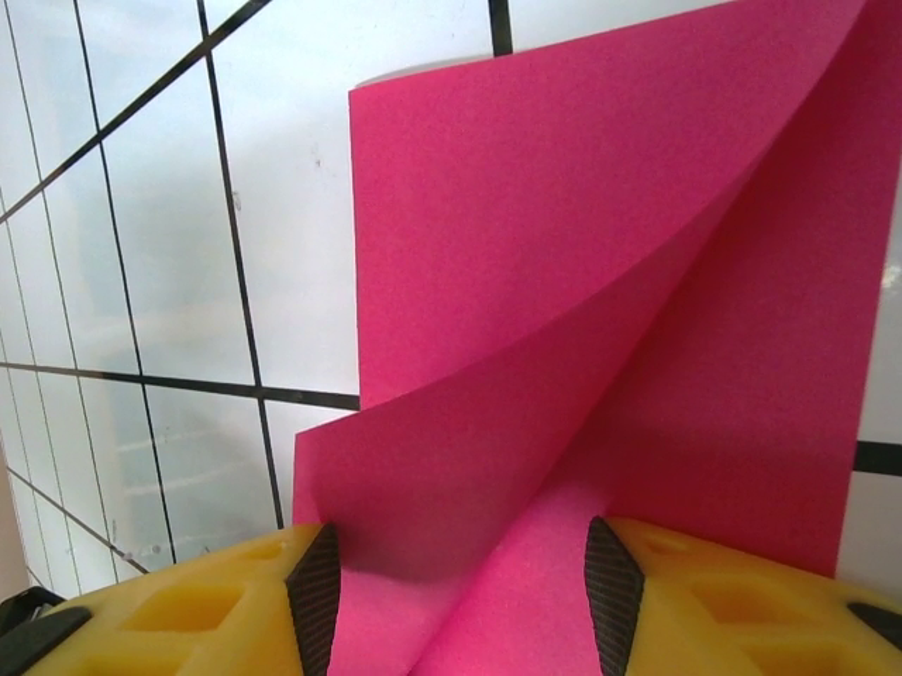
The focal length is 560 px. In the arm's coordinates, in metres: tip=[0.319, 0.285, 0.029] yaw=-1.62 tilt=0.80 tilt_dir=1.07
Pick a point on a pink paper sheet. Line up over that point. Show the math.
Pink paper sheet: pixel (618, 268)
Going straight down, the gripper lands at: (500, 528)
Error right in the picture ≈ 0.020 m
Error up in the picture ≈ 0.046 m
Picture right, in the arm's axes = (cos(yaw), sin(yaw)) = (cos(-1.62), sin(-1.62)) = (-0.049, -0.999)
Picture up, in the arm's axes = (-sin(yaw), cos(yaw)) = (0.999, -0.049)
Move = error right × picture right + error up × picture up = 0.020 × (-0.049, -0.999) + 0.046 × (0.999, -0.049) = (0.045, -0.022) m
New position = tip + move = (0.319, 0.285) + (0.045, -0.022) = (0.364, 0.263) m
Length of the move = √(0.045² + (-0.022)²) = 0.050 m
Lined up to begin with (within 0.02 m)? 0.050 ≥ 0.02, so no
